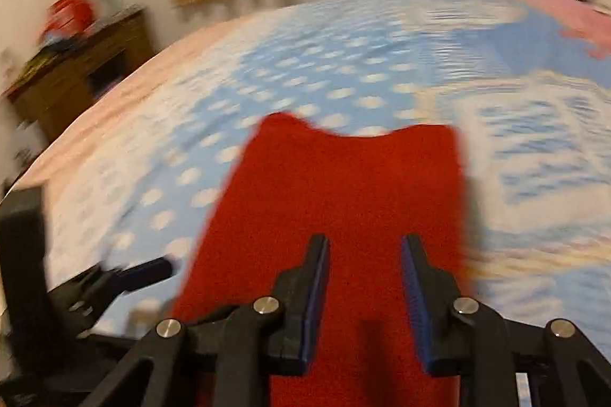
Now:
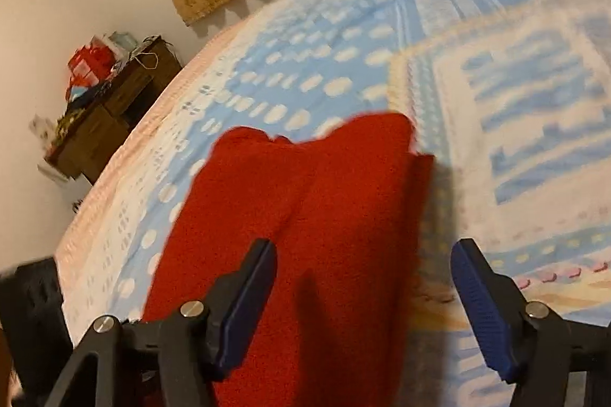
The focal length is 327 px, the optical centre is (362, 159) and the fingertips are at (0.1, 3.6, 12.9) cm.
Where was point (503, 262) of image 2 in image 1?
[517, 240]
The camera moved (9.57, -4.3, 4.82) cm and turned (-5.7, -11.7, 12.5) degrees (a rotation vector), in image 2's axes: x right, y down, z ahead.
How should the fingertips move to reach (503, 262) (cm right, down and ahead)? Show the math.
In image 1: (517, 240)
Lens distortion: too large to triangulate
Depth by eye ≈ 14.6 cm
Right of the camera ≈ 7.0 cm
Down from the camera ≈ 5.2 cm
From the fingertips = (right, down, depth) − fingertips = (7.0, 5.2, 14.6) − (0.1, 3.6, 12.9) = (6.9, 1.6, 1.7) cm
Would the fingertips close on that exact spot? no
